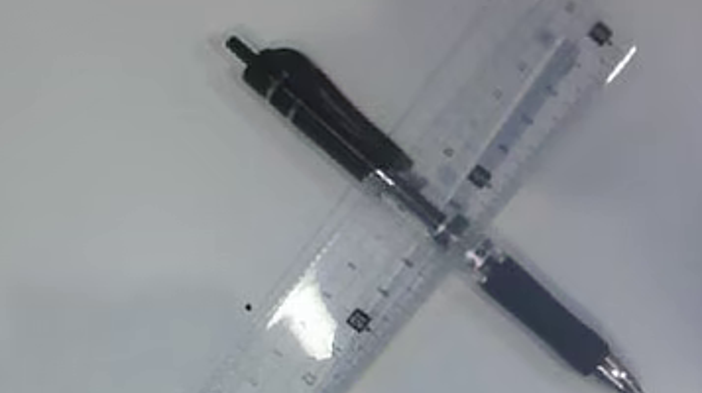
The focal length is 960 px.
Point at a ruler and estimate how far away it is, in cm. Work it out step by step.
Position in the image: (516, 77)
Endpoints: (347, 196), (445, 272)
Apparent span = √((445 - 347)² + (272 - 196)²) = 124 px
Physical span ≈ 3.4 cm
Distance = focal length · physical span / apparent span = 960 · 3.4 / 124 = 26.3 cm
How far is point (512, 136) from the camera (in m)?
0.263
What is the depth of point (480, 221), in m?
0.263
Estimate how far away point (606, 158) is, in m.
0.275
